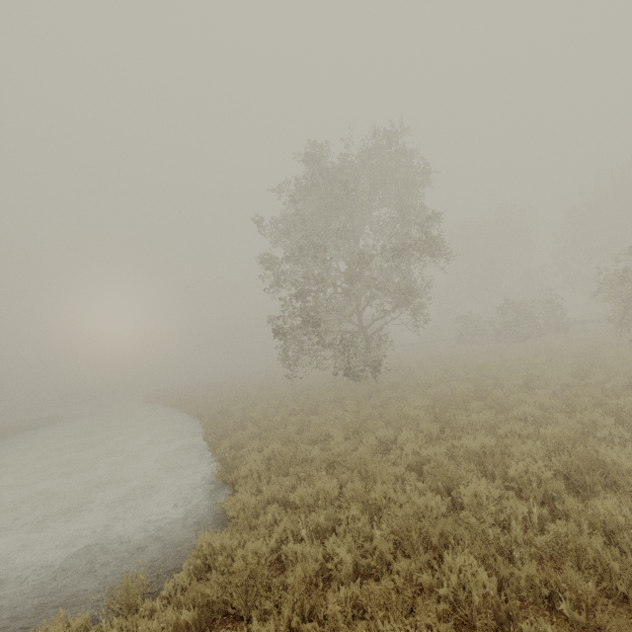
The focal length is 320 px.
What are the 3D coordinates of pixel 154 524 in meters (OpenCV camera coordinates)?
(-3.76, 4.86, 7.36)

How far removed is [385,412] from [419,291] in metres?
8.32

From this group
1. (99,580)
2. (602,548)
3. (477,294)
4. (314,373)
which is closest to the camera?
(602,548)

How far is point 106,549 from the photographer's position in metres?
6.67

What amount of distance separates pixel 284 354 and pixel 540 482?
14084mm

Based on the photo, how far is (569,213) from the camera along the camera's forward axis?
34.8 m

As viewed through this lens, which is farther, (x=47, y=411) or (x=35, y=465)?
(x=47, y=411)

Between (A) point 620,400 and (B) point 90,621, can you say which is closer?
(B) point 90,621

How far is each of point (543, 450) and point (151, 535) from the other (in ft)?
27.4

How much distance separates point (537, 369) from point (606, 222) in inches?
1175

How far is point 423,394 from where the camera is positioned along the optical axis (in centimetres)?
1323

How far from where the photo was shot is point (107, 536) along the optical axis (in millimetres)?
7258

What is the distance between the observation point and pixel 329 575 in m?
4.64

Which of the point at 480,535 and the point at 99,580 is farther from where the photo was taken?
the point at 99,580

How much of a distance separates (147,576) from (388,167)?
17561 millimetres

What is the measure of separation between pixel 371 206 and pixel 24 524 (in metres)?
19.3

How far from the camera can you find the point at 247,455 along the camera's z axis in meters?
9.96

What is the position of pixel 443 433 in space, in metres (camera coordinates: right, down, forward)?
(3.83, 3.50, 9.46)

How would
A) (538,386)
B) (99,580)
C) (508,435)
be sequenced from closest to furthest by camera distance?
1. (99,580)
2. (508,435)
3. (538,386)

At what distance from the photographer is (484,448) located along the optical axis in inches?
271
